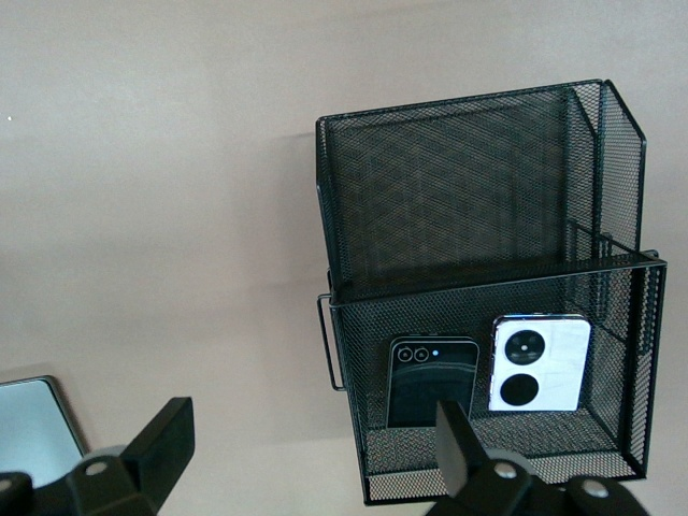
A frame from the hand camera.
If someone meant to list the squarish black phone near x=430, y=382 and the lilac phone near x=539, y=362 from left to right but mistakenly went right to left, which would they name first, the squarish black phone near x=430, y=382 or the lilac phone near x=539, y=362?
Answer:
the lilac phone
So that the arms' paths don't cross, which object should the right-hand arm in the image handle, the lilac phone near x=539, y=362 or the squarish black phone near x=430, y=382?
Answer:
the lilac phone
